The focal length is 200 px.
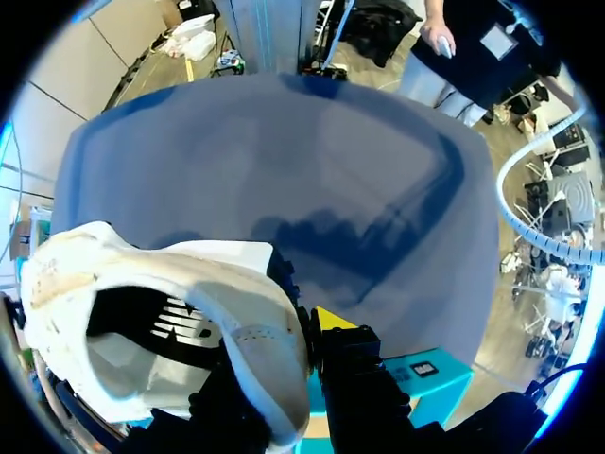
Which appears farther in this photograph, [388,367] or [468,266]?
[468,266]

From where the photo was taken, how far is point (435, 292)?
363 millimetres

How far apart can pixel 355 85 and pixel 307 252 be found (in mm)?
413

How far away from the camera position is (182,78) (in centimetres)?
114.1

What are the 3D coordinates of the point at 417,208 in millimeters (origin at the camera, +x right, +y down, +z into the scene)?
(246, -49, 370)

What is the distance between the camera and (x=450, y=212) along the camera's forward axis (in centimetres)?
37.6

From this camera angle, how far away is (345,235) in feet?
1.175

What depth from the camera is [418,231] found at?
0.368 meters

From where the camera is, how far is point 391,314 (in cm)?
35.5

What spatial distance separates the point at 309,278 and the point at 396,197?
9.29 inches

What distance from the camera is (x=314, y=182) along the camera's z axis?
361mm

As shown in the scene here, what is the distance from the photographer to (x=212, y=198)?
349mm

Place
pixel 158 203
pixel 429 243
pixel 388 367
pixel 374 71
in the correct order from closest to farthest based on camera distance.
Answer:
pixel 388 367 → pixel 158 203 → pixel 429 243 → pixel 374 71

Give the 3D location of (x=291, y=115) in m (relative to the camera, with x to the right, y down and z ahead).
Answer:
(-0.019, -0.240, 0.366)

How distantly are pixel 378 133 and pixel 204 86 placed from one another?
43.7 centimetres

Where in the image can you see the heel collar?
[265,330]

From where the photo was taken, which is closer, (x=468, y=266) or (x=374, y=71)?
(x=468, y=266)

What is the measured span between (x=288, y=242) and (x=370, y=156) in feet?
0.779
